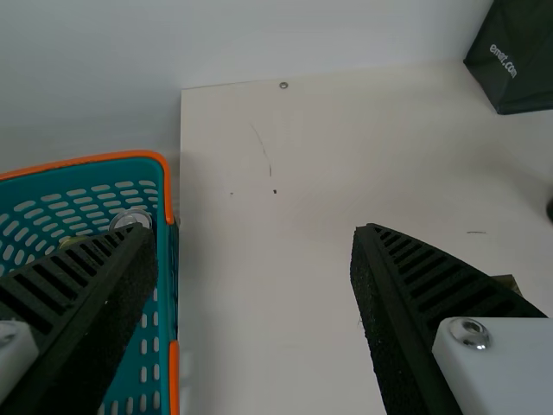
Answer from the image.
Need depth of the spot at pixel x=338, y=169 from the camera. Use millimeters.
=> 464 millimeters
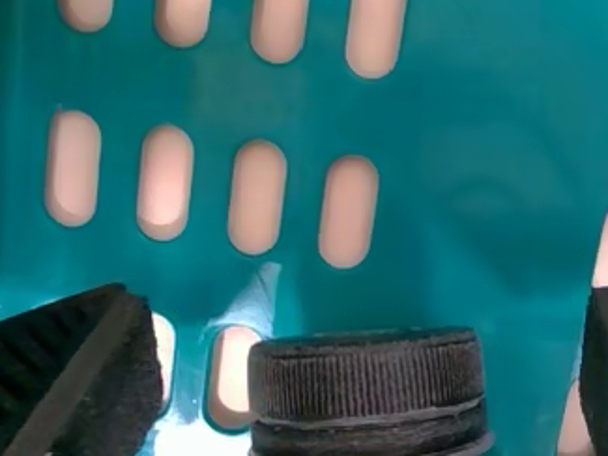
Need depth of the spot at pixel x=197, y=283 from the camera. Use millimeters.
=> 148 millimeters
